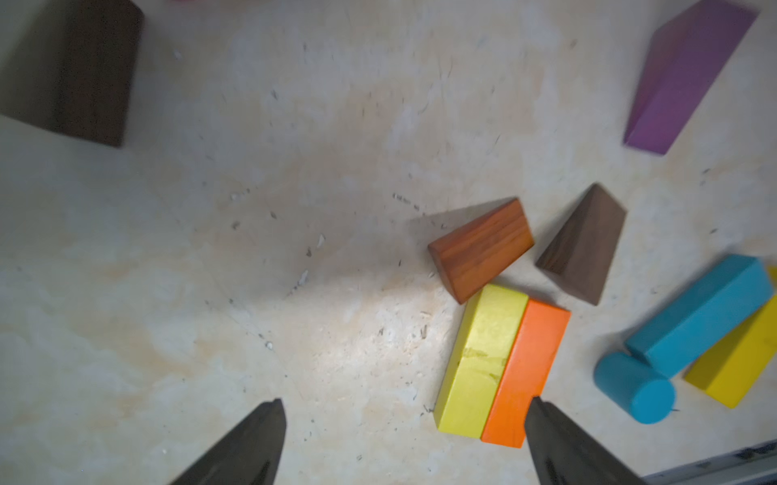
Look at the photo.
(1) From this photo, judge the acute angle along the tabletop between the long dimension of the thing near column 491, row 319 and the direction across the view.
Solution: Approx. 73°.
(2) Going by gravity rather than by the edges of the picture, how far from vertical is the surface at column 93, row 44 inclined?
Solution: Approx. 8°.
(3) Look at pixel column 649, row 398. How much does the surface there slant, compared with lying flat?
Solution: Approx. 1°.
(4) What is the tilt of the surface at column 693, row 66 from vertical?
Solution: Approx. 73°.
